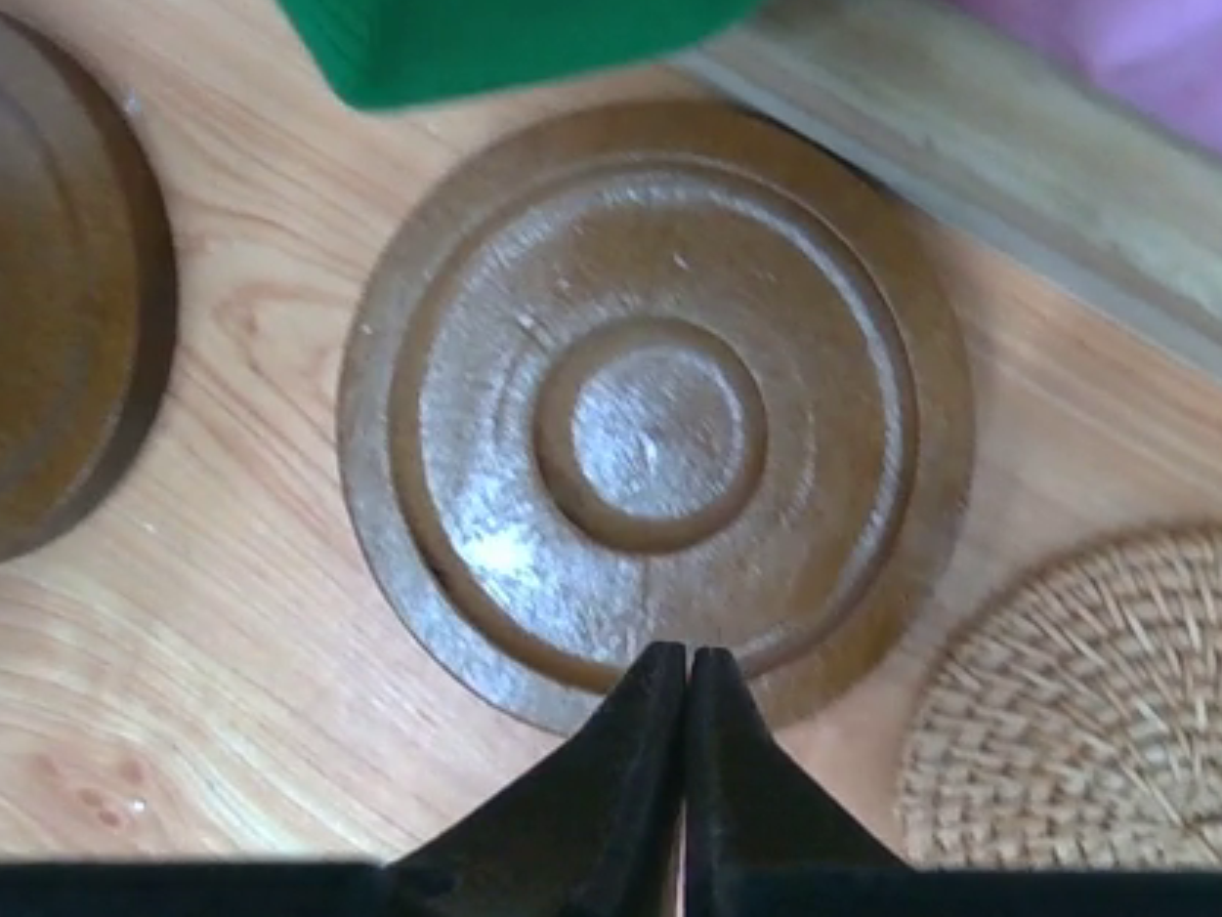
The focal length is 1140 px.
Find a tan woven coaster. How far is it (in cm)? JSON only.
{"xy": [1202, 695], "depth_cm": 19.3}
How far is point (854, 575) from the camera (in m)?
0.191
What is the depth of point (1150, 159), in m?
0.137
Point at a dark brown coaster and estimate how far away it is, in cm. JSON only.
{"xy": [657, 385], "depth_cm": 19.4}
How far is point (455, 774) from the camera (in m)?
0.216
